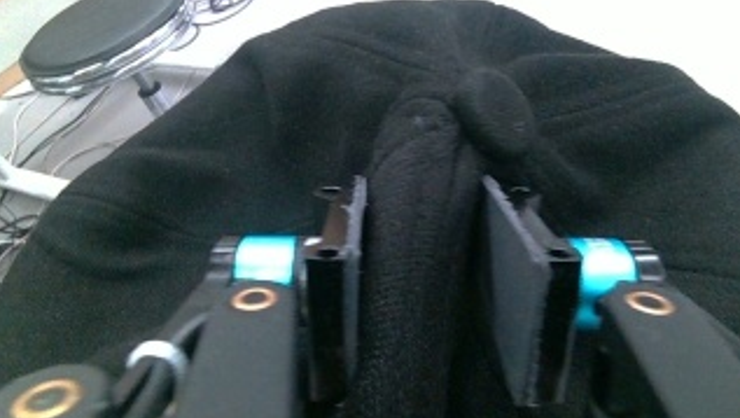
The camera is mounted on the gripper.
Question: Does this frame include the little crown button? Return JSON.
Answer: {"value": true}

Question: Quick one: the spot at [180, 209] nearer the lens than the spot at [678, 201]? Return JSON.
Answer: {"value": false}

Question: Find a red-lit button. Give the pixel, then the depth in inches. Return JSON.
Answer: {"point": null, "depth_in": null}

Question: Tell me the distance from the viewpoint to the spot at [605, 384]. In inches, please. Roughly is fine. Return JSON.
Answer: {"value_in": 3}

